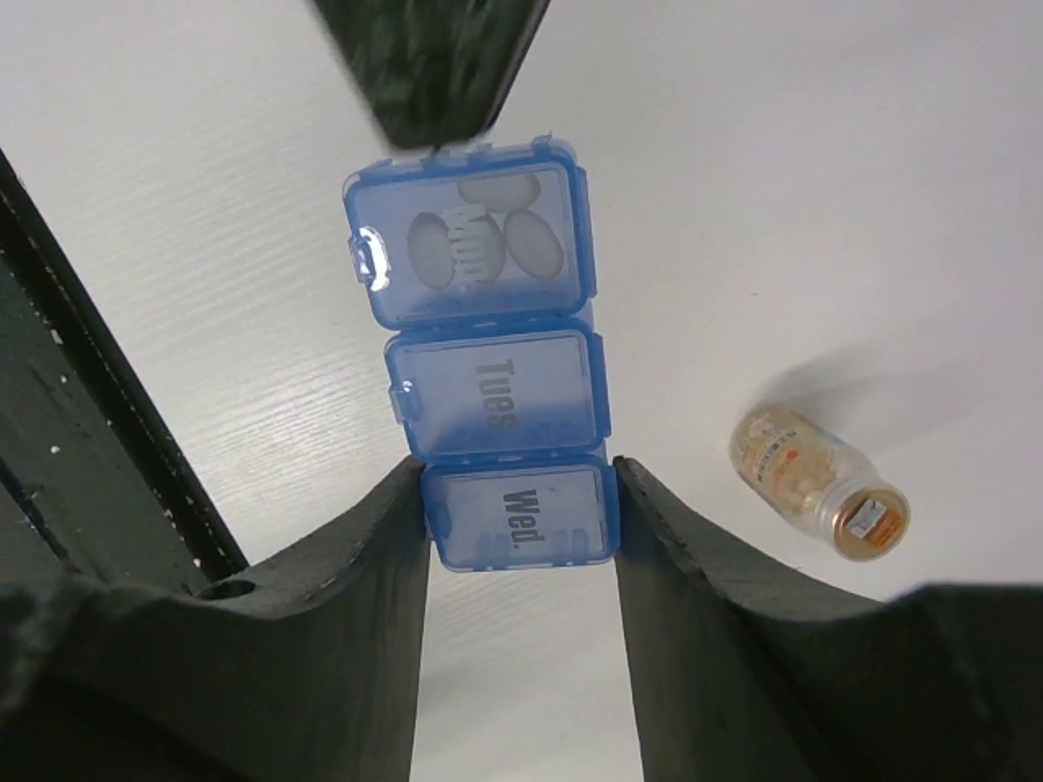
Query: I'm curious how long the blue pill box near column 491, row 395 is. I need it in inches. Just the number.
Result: 1.6
